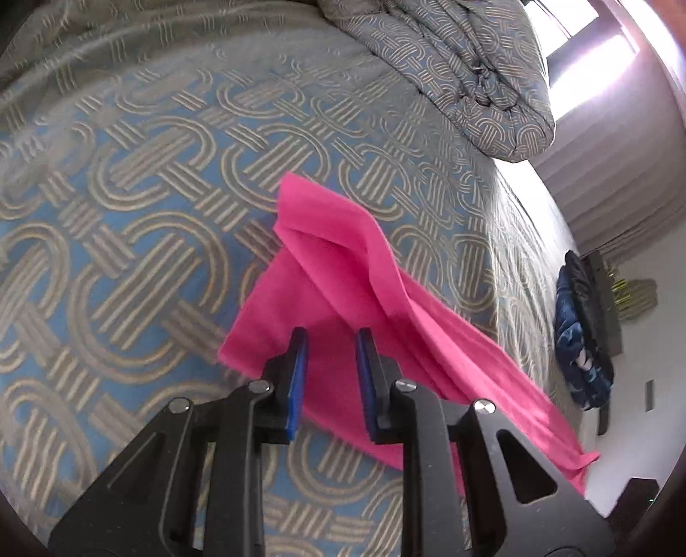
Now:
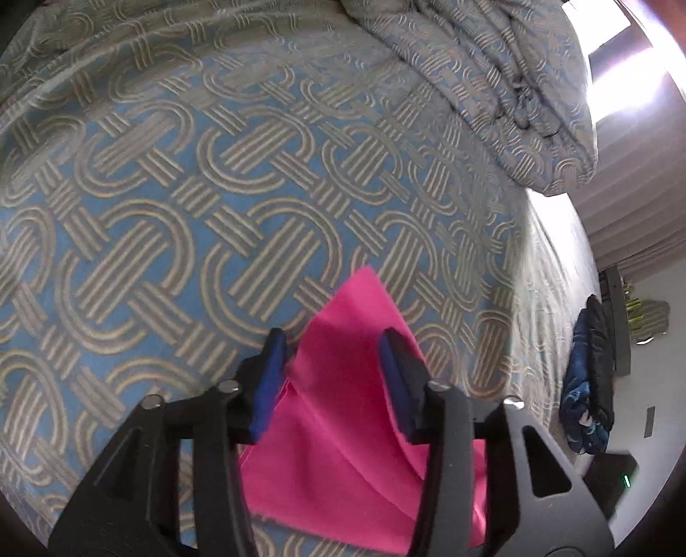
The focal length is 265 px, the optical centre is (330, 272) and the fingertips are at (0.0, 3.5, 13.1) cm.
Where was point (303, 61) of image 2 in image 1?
[308, 80]
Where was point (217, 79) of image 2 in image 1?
[231, 96]
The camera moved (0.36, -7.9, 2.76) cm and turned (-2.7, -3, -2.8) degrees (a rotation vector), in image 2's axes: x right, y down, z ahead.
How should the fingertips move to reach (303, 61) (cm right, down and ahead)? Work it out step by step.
In image 1: (308, 80)
Lens distortion: too large to triangulate
Estimated depth ≈ 20.3 cm
Right of the camera ≈ -2.8 cm
Down from the camera ≈ -21.3 cm
From the fingertips = (right, down, depth) - fingertips = (-2.8, -21.3, 20.3) - (0.0, 3.5, 13.1) = (-2.8, -24.8, 7.2) cm
Is that point where the fingertips would close? no
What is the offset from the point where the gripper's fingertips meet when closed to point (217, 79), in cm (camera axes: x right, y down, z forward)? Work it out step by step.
In image 1: (231, 96)
Lens distortion: too large to triangulate
Estimated depth ≈ 15.3 cm
Right of the camera ≈ -9.0 cm
Down from the camera ≈ -15.3 cm
From the fingertips = (right, down, depth) - fingertips = (-9.0, -15.3, 15.3) - (0.0, 3.5, 13.1) = (-9.0, -18.8, 2.2) cm
Is that point where the fingertips would close? no
